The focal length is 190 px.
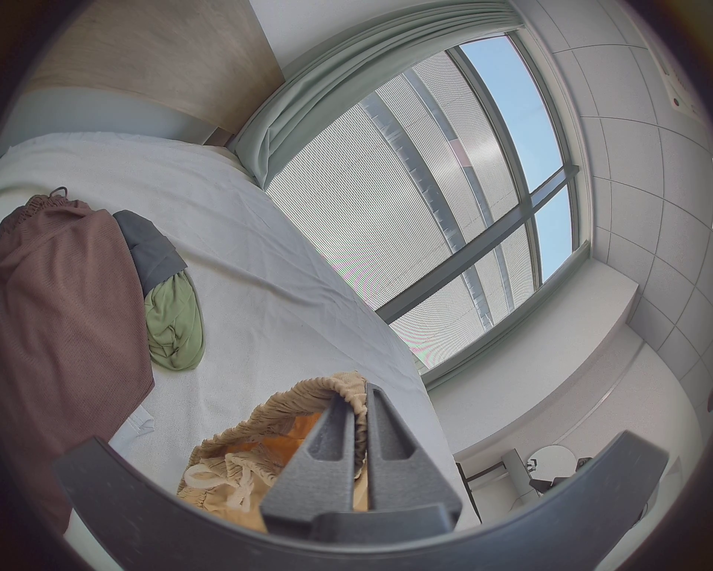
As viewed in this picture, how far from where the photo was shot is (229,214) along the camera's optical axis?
514mm

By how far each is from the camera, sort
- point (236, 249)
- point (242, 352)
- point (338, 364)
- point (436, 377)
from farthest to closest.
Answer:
point (436, 377)
point (338, 364)
point (236, 249)
point (242, 352)

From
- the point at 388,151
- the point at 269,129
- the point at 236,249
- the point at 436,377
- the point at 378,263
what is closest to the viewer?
the point at 236,249

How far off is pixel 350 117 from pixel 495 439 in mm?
2862

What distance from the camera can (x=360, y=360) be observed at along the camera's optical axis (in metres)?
0.693

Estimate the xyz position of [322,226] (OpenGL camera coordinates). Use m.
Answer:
(-0.215, 0.376, -1.182)

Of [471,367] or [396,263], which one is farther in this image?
[471,367]

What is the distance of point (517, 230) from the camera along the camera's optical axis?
1.322 m

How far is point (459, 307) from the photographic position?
158.5 centimetres

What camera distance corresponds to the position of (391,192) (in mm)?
1139

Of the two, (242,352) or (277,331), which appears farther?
(277,331)

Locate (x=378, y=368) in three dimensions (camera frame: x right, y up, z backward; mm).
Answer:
(96, -355, -783)

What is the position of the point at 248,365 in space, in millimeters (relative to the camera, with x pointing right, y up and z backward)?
(-192, -143, -301)

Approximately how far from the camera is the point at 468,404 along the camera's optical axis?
4.983 feet

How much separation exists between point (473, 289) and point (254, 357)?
1719 millimetres

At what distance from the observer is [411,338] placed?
1665mm

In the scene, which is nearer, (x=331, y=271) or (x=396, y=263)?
(x=331, y=271)

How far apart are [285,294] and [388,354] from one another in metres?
0.722

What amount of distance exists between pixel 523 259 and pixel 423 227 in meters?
1.159

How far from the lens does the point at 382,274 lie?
4.758ft

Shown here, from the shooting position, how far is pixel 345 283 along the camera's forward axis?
1220 mm

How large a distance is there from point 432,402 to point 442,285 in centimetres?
128.0

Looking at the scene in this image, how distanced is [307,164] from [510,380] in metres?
2.412
